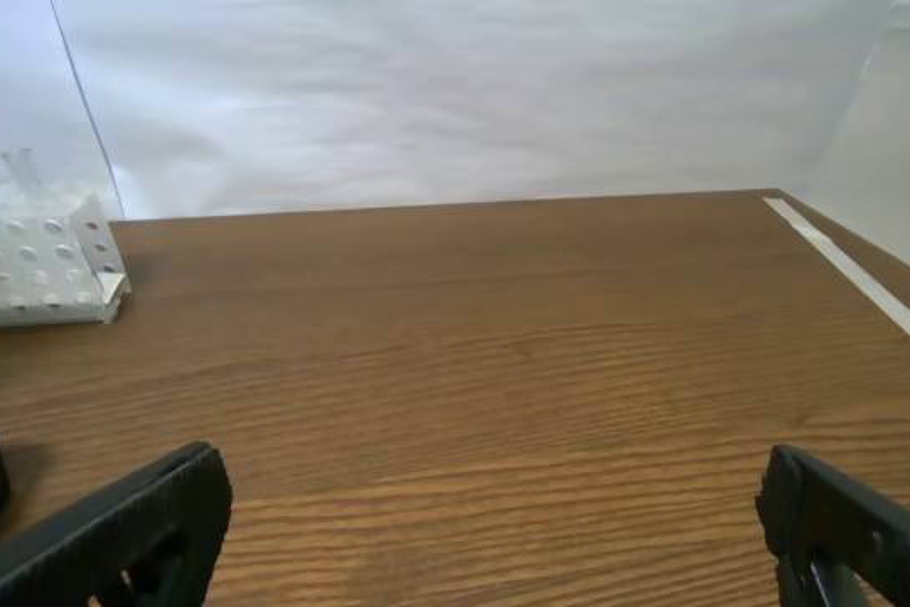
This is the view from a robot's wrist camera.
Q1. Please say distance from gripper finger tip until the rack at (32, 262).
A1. 0.439 meters

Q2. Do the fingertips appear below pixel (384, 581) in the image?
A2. no

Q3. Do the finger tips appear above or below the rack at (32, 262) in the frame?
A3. below

